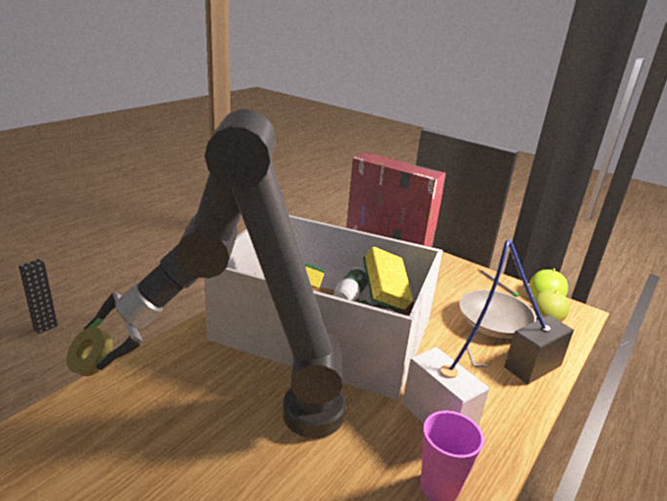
What distance is the point at column 419, row 429 from the camera at, in centimetres? 86.1 centimeters
Checking: how far is the sponge at column 387, row 280 from my camera right now, in centimetres? 95.3 centimeters
Compute the depth of the point at column 480, row 148 in camera coordinates. (Unit: centimetres) 282.0 centimeters
Camera-wise, the bottle at column 351, row 284 or the bowl at column 498, row 313, which is closer? the bottle
I'd like the distance from the camera to the point at column 195, row 246. (Unit: centimetres) 75.5 centimeters
Judging by depth only, is the point at column 585, row 336 nearer to the viewer than the point at column 248, row 424? Reply YES or NO. NO
